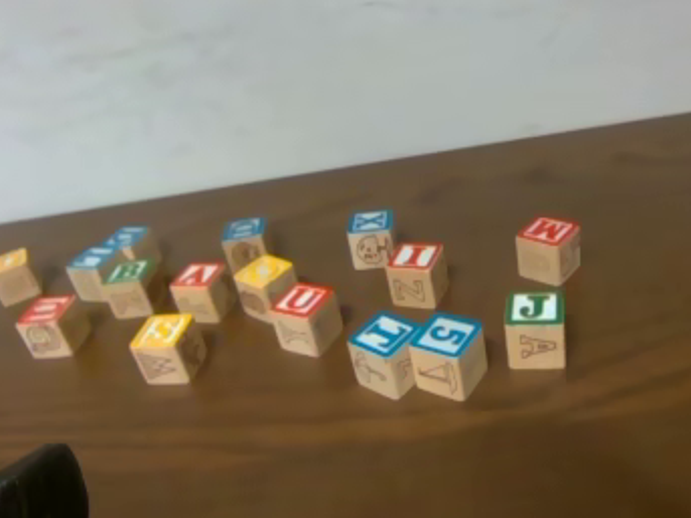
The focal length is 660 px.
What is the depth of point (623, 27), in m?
0.564
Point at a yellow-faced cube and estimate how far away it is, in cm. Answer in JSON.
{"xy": [170, 349], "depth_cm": 37.4}
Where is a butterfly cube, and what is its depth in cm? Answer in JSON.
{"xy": [379, 341], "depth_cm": 34.4}
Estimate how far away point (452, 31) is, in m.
0.564
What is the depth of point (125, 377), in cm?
40.4
